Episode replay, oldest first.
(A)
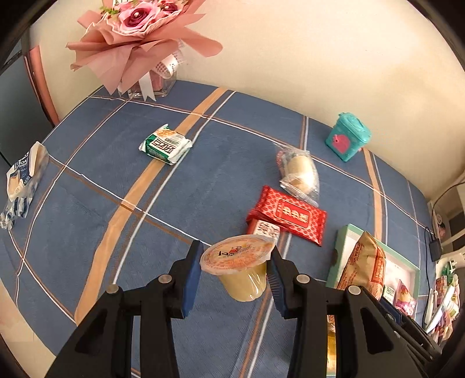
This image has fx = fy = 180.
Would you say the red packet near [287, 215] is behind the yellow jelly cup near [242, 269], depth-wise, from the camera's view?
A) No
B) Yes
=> B) Yes
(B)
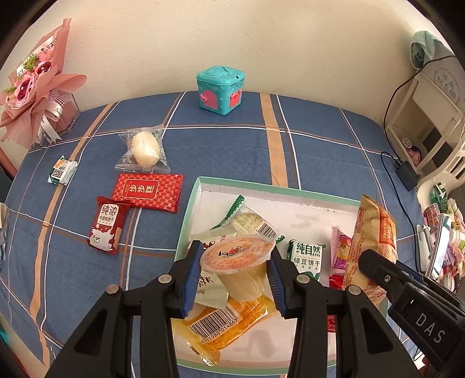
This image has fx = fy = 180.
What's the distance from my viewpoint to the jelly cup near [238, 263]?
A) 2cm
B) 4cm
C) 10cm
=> C) 10cm
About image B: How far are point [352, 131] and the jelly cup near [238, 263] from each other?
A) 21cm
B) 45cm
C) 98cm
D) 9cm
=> B) 45cm
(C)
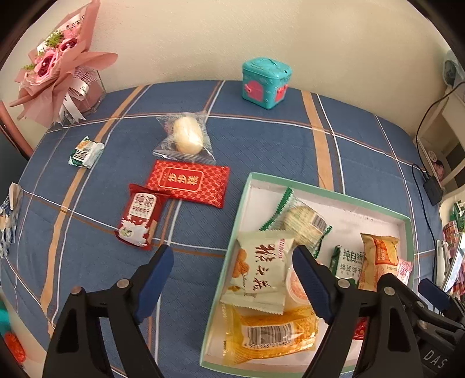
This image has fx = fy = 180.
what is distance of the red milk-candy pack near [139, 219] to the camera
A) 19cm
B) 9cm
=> A) 19cm
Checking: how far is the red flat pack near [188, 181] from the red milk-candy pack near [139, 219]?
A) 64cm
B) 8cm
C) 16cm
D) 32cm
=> B) 8cm
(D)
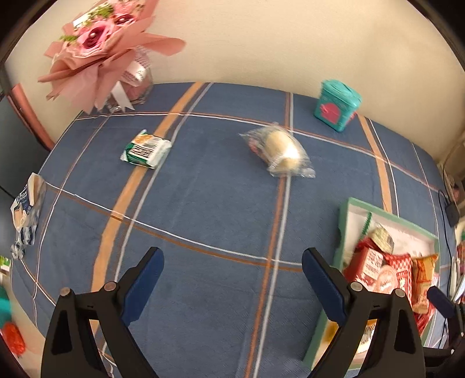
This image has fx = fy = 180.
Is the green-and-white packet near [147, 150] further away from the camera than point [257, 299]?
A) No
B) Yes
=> B) Yes
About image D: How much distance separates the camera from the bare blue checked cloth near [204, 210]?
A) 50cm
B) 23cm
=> B) 23cm
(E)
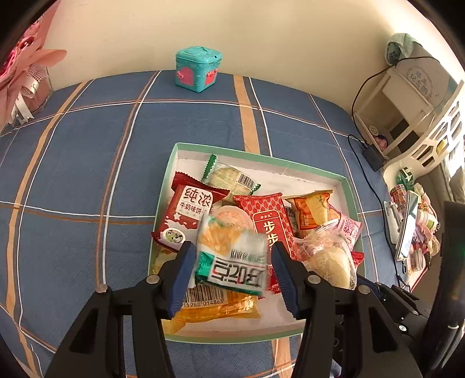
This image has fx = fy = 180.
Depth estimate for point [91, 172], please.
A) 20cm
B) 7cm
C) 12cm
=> A) 20cm
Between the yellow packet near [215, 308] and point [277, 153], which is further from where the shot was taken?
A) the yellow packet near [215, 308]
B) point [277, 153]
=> B) point [277, 153]
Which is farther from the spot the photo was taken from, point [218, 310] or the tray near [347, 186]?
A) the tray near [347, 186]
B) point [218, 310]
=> A) the tray near [347, 186]
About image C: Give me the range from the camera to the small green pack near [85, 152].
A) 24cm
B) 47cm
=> A) 24cm
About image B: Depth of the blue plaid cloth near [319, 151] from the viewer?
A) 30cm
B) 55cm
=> A) 30cm
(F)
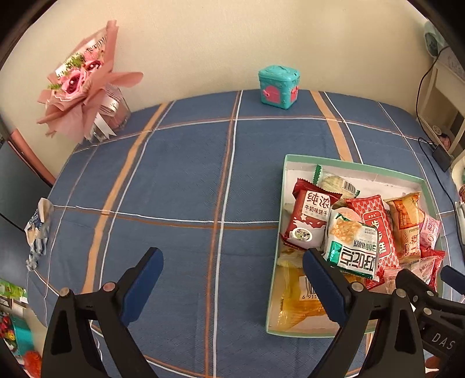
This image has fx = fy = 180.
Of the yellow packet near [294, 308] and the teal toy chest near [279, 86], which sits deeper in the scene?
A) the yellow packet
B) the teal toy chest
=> B) the teal toy chest
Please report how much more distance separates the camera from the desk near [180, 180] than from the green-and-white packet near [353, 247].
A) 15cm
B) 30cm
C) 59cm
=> A) 15cm
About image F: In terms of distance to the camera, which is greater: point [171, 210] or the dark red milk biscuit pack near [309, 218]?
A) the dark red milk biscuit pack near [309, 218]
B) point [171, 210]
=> B) point [171, 210]
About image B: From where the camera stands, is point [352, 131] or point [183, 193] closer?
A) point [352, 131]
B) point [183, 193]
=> B) point [183, 193]
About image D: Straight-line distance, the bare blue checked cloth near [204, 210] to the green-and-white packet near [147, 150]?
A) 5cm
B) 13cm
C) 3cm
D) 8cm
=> B) 13cm
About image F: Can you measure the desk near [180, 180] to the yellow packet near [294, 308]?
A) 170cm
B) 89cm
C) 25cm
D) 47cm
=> C) 25cm
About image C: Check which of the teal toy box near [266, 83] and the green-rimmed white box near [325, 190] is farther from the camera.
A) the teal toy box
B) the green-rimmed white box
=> A) the teal toy box
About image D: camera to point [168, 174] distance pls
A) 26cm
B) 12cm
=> A) 26cm
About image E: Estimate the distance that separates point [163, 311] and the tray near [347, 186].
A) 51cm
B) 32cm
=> B) 32cm
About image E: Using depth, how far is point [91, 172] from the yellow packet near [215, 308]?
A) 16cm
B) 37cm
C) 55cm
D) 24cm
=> D) 24cm
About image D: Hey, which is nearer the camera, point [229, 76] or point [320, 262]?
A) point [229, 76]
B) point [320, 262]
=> B) point [320, 262]
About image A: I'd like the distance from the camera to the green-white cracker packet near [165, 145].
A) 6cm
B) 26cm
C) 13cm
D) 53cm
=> B) 26cm
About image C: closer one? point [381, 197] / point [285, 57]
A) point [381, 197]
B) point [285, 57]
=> A) point [381, 197]
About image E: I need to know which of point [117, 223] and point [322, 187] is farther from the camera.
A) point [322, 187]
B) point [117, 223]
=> A) point [322, 187]
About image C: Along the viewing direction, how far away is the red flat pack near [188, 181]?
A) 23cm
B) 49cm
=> A) 23cm
